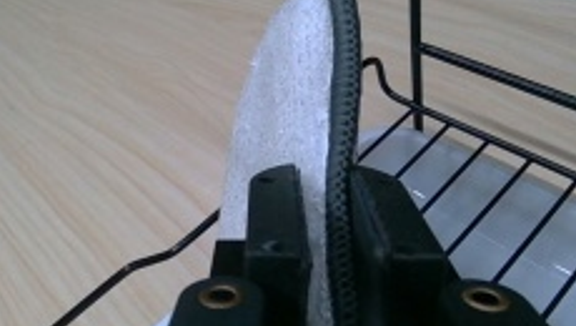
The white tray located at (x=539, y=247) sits 202 millimetres from the camera.
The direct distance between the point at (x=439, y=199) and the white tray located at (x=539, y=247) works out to 40 millimetres.
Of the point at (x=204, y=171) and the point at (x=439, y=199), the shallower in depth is the point at (x=439, y=199).
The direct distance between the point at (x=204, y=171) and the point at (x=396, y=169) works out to 104 millimetres.
